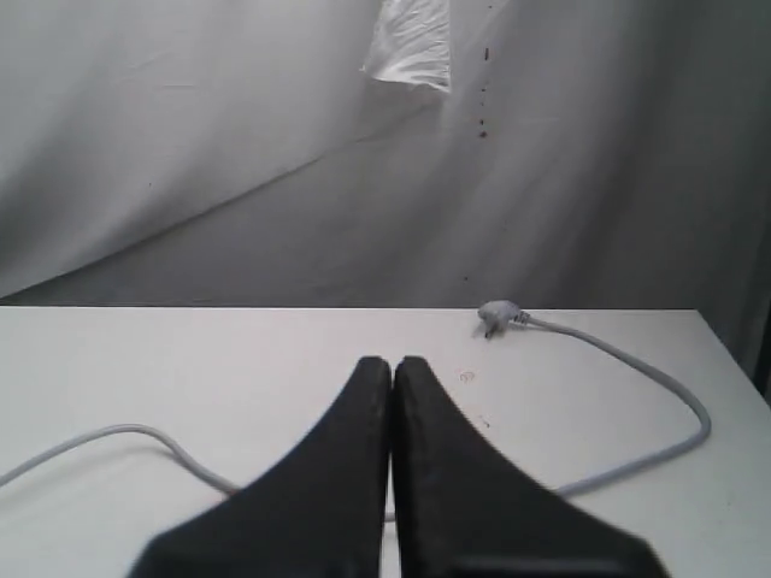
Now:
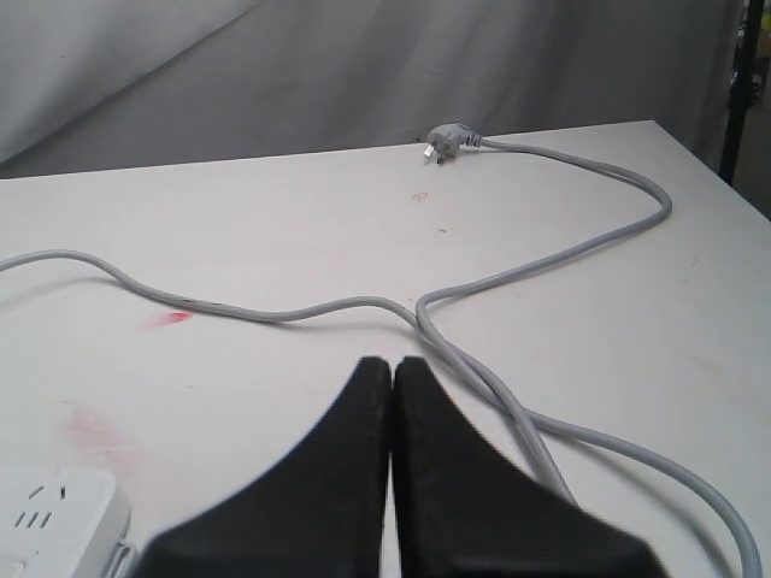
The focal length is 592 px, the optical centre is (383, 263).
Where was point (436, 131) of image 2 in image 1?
[487, 308]
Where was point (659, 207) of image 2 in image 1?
[699, 426]
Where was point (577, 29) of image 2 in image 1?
[625, 194]
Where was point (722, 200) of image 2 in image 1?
[760, 423]
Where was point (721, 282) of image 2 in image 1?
[754, 529]
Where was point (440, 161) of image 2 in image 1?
[488, 335]
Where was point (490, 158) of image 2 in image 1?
[537, 337]
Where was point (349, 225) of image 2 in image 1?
hidden
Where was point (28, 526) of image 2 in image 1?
out of view
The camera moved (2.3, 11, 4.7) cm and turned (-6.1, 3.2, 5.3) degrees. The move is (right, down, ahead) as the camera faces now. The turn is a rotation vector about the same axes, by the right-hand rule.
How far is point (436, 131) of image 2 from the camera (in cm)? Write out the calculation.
In image 1: (487, 308)
Lens distortion: small
With the camera's turn undone = (487, 308) rotated by (6.1, -3.2, -5.3) degrees = (454, 237)
Shift in y = 237 - 131 = 106 px
Pixels from centre = 237 - 263 = -26 px
Depth = (focal length * move down - pixels from centre * move ahead) / shift = (592 * 11 - (-26) * 4.7) / 106 = (6512 - (-122.2)) / 106 = 6634.2 / 106 = 62.6 cm
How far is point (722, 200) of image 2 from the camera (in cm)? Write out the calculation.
In image 1: (760, 423)
Lens distortion: small
With the camera's turn undone = (760, 423) rotated by (6.1, -3.2, -5.3) degrees = (718, 321)
Shift in y = 321 - 200 = 121 px
Pixels from centre = 321 - 263 = 58 px
Depth = (focal length * move down - pixels from centre * move ahead) / shift = (592 * 11 - 58 * 4.7) / 121 = (6512 - 272.6) / 121 = 6239.4 / 121 = 51.6 cm
